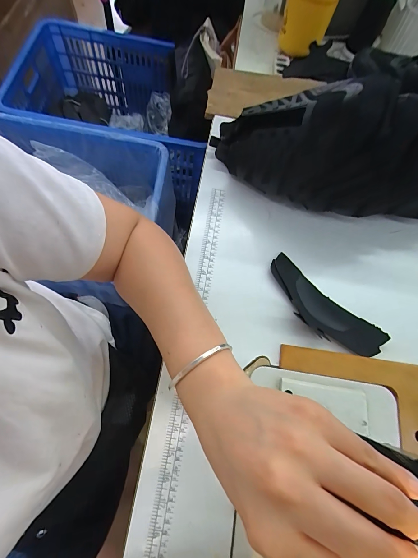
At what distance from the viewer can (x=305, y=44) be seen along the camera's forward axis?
593mm

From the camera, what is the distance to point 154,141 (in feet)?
2.330

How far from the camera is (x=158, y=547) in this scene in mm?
265

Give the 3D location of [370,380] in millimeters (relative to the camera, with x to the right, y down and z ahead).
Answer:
(203, 129, 340)

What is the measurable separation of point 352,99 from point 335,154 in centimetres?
5.3

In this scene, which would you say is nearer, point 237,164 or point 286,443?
point 286,443

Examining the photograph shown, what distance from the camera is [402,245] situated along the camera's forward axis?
0.454m

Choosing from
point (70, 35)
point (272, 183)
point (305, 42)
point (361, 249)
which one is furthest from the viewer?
point (70, 35)

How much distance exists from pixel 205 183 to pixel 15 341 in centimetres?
36.0

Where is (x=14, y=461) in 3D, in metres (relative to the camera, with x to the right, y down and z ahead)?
(-0.145, 0.137, 0.187)

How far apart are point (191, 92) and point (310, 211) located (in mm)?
635

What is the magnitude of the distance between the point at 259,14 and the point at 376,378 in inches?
32.00

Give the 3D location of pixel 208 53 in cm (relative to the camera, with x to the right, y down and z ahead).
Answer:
(-0.4, -53.0, 66.7)

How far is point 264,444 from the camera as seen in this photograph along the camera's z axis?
13.6cm

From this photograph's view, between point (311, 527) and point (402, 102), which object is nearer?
point (311, 527)

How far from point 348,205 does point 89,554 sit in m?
0.633

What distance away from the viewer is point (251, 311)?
0.374 m

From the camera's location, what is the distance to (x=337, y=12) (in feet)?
1.961

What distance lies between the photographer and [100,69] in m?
0.954

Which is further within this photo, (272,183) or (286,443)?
(272,183)

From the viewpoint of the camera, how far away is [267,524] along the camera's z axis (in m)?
0.115

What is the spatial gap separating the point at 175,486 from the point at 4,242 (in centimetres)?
30.0

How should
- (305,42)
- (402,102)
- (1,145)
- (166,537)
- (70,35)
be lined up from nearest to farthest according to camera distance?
1. (1,145)
2. (166,537)
3. (402,102)
4. (305,42)
5. (70,35)
